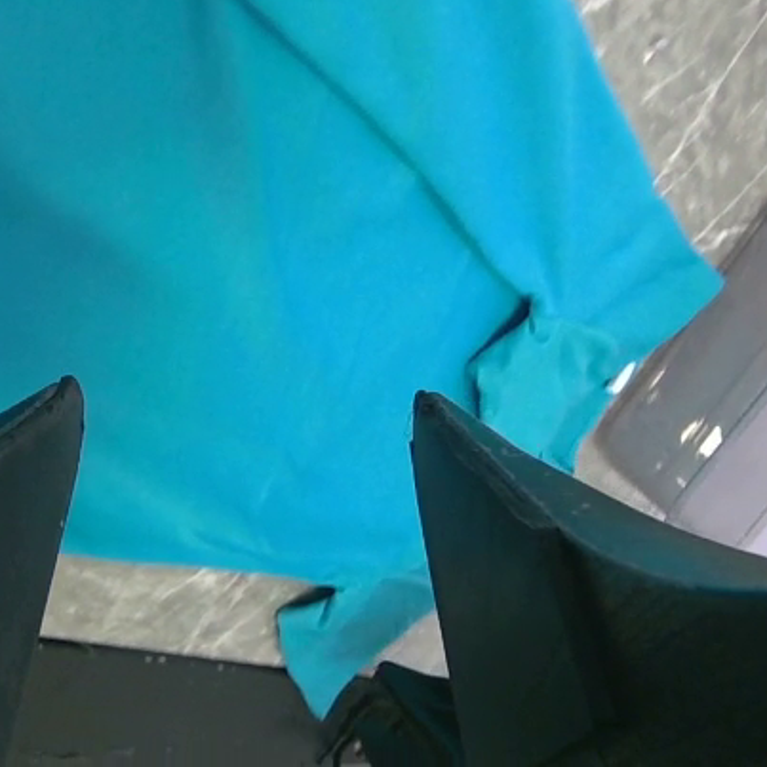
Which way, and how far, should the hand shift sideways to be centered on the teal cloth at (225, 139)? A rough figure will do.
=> Left by 14 mm
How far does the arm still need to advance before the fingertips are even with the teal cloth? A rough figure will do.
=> Roughly 135 mm
